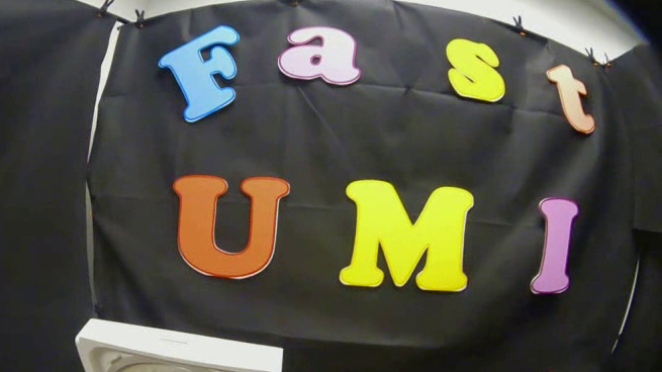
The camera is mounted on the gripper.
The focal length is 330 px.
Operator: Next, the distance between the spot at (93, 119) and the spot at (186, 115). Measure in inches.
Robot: 13.0 inches
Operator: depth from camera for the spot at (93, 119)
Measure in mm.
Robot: 811 millimeters
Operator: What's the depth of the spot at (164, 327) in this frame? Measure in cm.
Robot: 72.5 centimeters
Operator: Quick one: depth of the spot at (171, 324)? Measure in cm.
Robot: 72.7 centimeters
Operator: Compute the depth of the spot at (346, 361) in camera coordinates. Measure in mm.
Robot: 712 millimeters
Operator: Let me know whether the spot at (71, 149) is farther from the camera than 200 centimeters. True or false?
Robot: false
